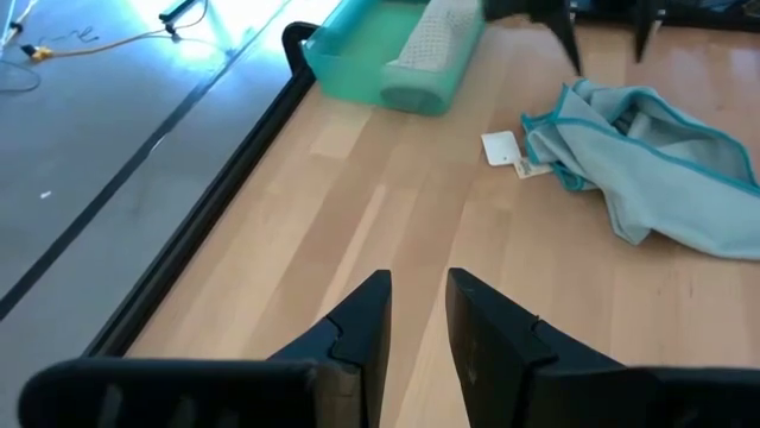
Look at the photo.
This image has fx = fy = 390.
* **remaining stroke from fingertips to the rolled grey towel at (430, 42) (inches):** 16.5
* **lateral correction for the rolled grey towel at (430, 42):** right
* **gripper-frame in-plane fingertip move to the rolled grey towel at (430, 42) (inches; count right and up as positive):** [1.8, 3.8]
